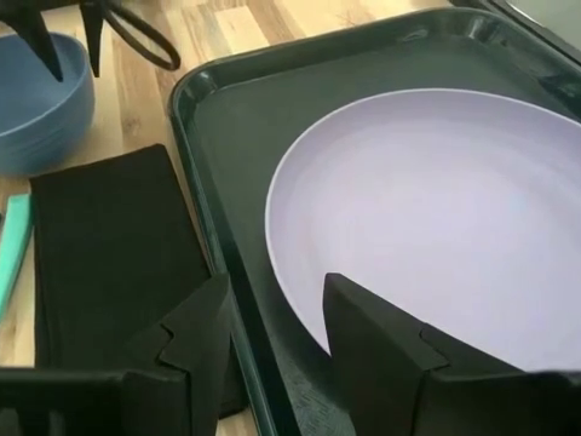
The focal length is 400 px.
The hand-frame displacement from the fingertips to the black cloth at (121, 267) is 9.7 cm to the left, 7.7 cm down and 16.3 cm forward.
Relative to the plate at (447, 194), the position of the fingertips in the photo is lower.
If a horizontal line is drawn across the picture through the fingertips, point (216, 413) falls below it.
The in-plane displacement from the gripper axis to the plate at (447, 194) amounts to 14.8 cm to the right and 3.0 cm down.
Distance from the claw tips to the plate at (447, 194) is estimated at 24.5 cm.
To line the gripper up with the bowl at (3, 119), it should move 24.1 cm to the left and 1.6 cm up.
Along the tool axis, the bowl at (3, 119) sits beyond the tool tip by 29.5 cm.
